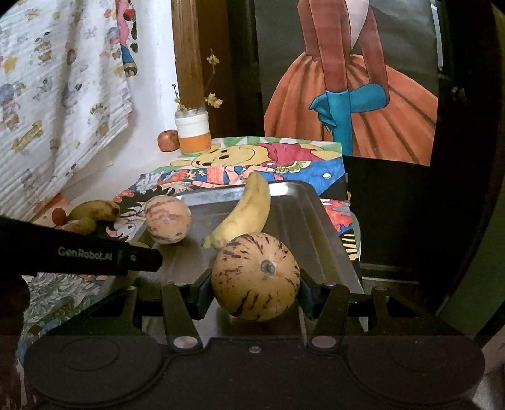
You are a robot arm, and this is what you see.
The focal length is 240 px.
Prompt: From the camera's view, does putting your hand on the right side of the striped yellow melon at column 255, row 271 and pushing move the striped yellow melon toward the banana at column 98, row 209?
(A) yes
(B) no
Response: (A) yes

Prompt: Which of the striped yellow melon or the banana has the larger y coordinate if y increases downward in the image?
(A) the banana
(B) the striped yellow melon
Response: (B) the striped yellow melon

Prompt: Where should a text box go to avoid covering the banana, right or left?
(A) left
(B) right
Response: (B) right

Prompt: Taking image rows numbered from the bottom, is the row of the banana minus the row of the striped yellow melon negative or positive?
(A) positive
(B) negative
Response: (A) positive

